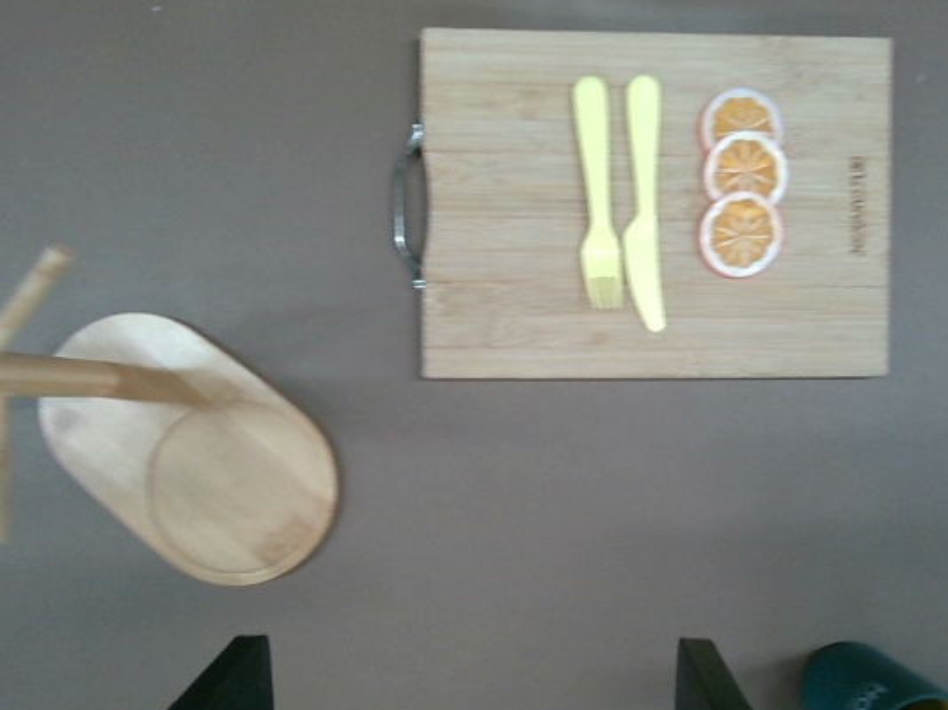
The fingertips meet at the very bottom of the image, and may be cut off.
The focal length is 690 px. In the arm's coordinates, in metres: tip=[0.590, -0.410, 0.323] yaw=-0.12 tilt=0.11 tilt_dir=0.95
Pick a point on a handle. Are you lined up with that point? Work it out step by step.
Handle: at (592, 103)
Where the gripper would land: (479, 509)
Gap right in the picture ~ 0.080 m
Gap up in the picture ~ 0.277 m
Picture right, in the arm's axes = (cos(yaw), sin(yaw)) = (cos(-0.12), sin(-0.12)) = (0.993, -0.120)
Picture up, in the arm's axes = (-sin(yaw), cos(yaw)) = (0.120, 0.993)
Move = gap right * picture right + gap up * picture up = 0.080 * (0.993, -0.120) + 0.277 * (0.120, 0.993) = (0.113, 0.265) m
Target = tip + move = (0.590, -0.410) + (0.113, 0.265) = (0.703, -0.145) m
Length of the move = sqrt(0.113**2 + 0.265**2) = 0.288 m
Lined up (within 0.02 m)? 0.288 >= 0.02, so no
